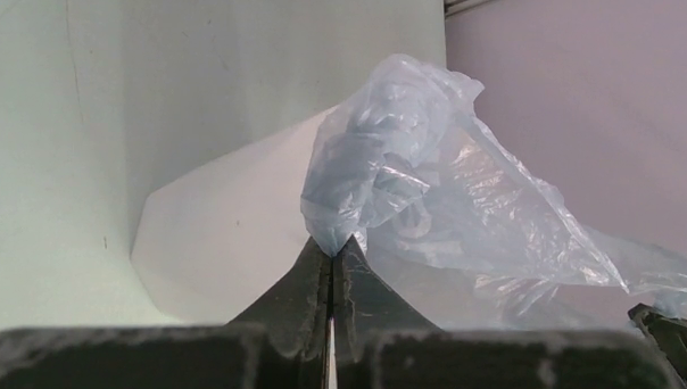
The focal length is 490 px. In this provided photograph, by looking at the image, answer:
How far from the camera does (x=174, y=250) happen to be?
41.6 centimetres

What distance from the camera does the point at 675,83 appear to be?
2.448 feet

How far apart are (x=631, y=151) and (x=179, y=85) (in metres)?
0.695

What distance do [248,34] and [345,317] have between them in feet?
1.842

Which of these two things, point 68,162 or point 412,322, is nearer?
point 412,322

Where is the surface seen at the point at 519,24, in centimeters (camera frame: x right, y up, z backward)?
(33.0, 32.0, -91.1)

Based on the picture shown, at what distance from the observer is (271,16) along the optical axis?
61.6cm

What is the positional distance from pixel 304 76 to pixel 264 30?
0.082m

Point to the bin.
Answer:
[218,246]

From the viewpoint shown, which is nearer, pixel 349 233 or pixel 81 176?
pixel 349 233

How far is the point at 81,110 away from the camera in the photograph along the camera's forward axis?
1.438 feet

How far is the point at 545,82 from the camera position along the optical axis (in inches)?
34.52

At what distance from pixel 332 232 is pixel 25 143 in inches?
15.16

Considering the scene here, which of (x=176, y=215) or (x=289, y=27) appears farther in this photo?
(x=289, y=27)

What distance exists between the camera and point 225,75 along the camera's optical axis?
0.559 meters

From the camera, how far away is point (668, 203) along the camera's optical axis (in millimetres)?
749

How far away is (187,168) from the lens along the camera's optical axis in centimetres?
51.5

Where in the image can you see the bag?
(445, 190)

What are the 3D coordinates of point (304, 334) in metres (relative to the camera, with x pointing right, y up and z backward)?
(-0.006, -0.021, -0.073)
